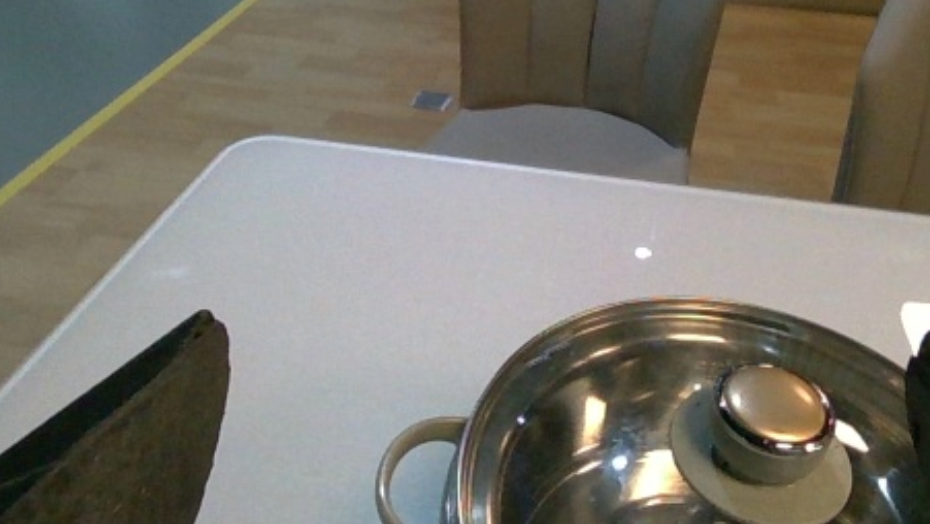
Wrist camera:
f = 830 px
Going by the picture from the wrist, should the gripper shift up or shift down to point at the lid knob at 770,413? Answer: It has to go down to point at the lid knob at 770,413.
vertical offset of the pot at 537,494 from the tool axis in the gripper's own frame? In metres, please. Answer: The TCP, moving up or down in gripper coordinates to center on the pot at 537,494, needs to go 0.251 meters down.
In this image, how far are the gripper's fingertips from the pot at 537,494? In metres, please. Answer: Around 0.309 meters, I'd say.
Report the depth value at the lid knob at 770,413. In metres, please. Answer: About 0.303 meters from the camera.
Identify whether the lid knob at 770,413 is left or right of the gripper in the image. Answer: Right, no doubt.
